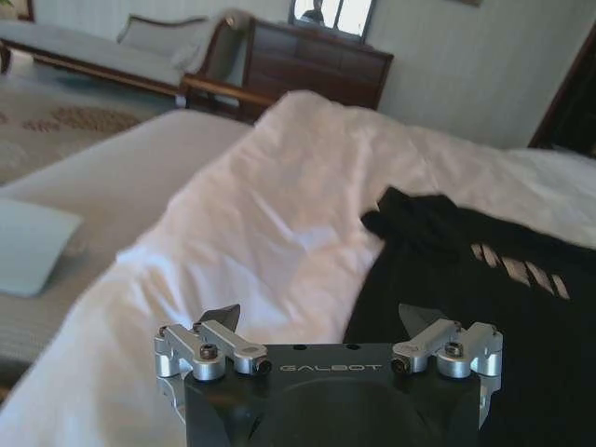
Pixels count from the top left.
<question>Estimate depth: the point at (350, 249). [centimeters]</question>
<answer>It's about 51 cm away.</answer>
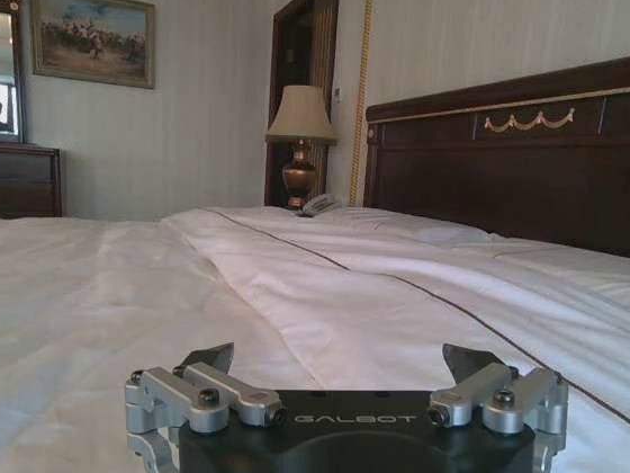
<question>Estimate depth: the point at (128, 88). [centimeters]</question>
<answer>It's about 339 cm away.</answer>
